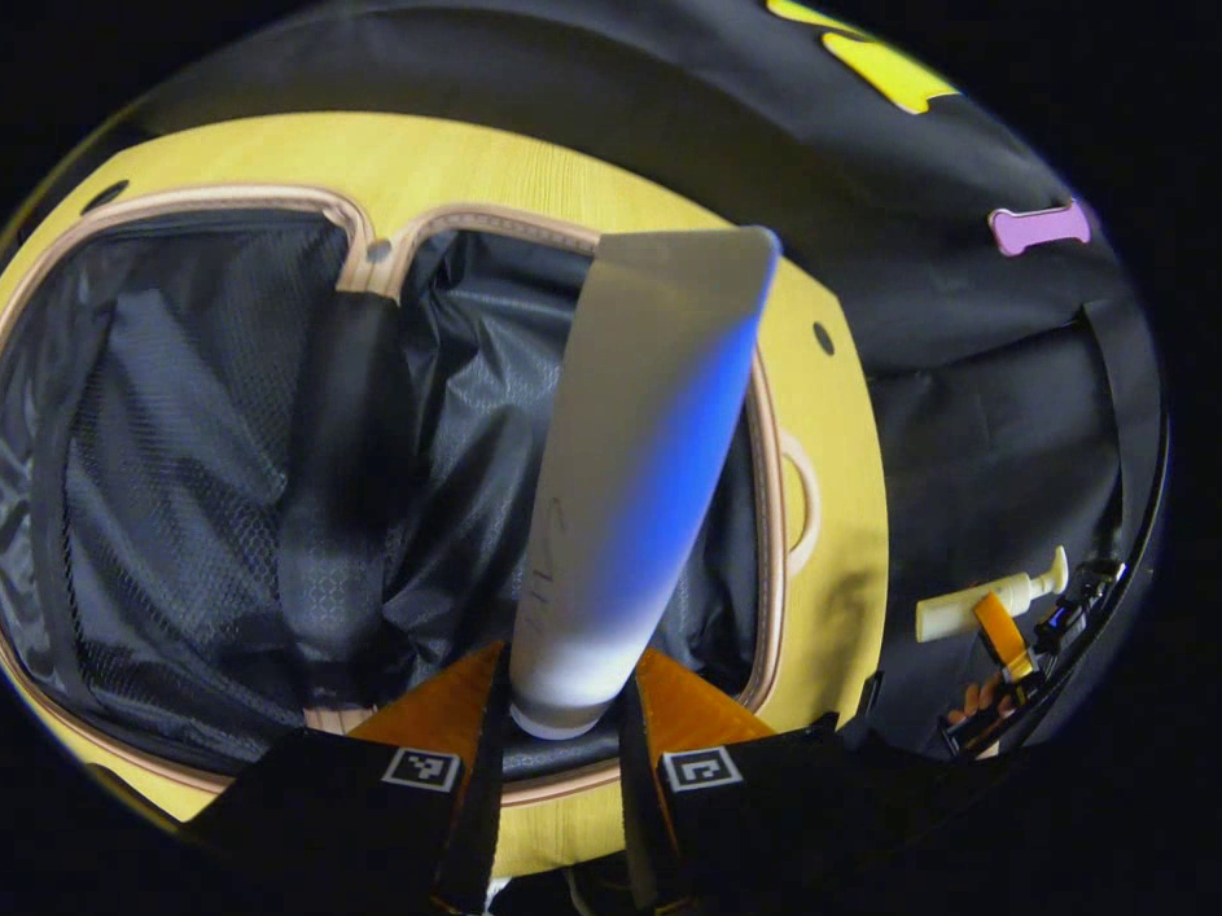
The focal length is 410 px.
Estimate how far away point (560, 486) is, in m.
0.073
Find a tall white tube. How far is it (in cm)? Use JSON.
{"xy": [639, 467], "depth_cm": 6.1}
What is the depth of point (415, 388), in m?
0.178
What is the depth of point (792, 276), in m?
0.445
